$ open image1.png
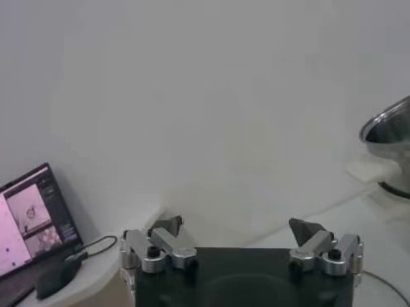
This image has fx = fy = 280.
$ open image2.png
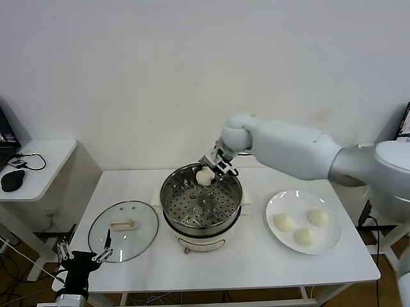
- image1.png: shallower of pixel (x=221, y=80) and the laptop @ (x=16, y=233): pixel (x=221, y=80)
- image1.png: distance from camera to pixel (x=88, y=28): 739 millimetres
